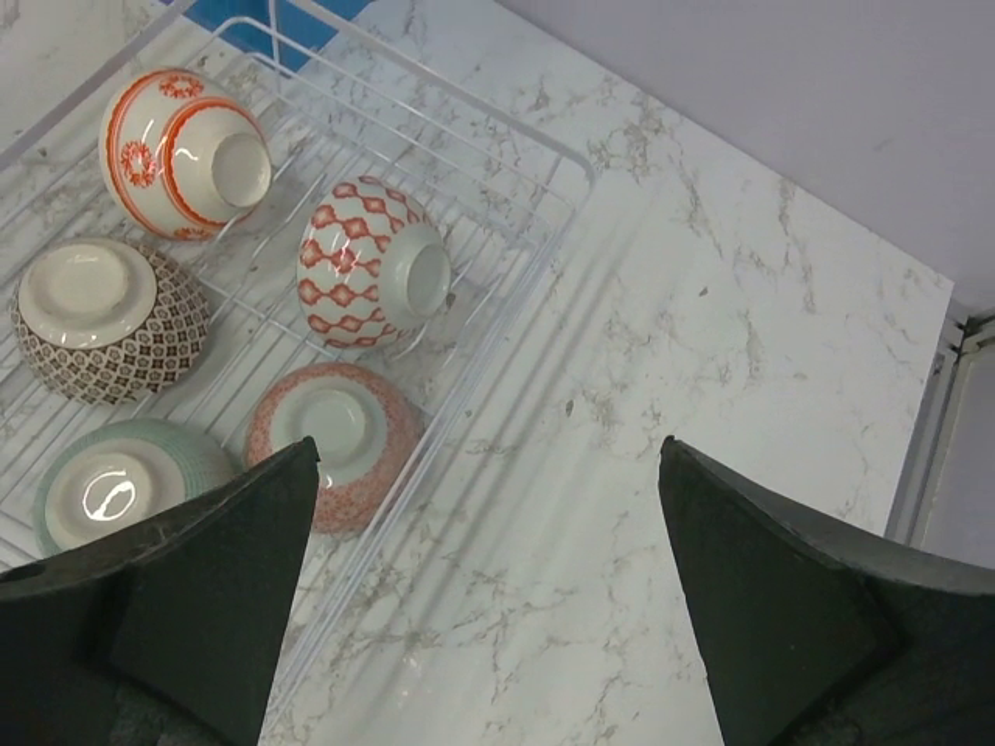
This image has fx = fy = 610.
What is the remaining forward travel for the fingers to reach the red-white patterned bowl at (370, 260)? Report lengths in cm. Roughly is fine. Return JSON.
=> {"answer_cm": 21}
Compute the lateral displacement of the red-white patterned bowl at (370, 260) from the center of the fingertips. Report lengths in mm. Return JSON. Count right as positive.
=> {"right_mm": -70}
